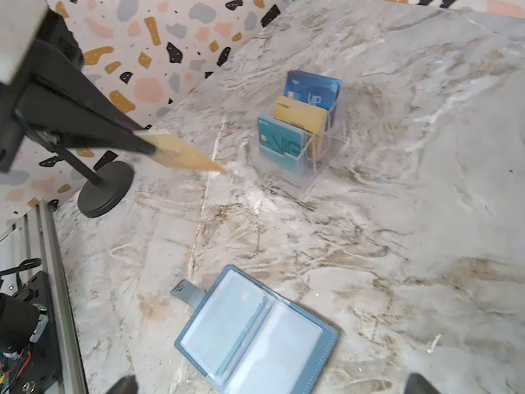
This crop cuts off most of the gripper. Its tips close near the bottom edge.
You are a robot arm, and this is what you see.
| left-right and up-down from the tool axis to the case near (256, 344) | left by 1.6 centimeters, down by 16.3 centimeters |
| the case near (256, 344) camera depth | 31.5 centimeters |
